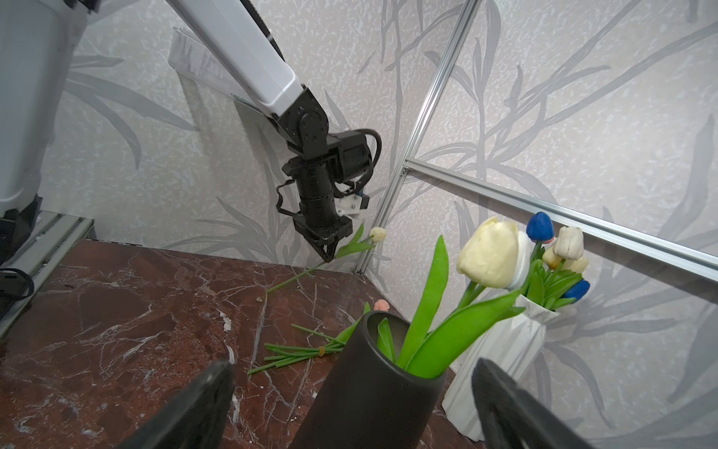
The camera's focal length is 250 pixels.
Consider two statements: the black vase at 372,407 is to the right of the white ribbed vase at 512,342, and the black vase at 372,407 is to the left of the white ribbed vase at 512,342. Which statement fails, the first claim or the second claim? the first claim
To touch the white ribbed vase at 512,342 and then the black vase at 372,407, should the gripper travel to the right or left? left
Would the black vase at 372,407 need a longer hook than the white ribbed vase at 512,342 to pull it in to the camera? no
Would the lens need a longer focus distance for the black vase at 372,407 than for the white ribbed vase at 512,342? no
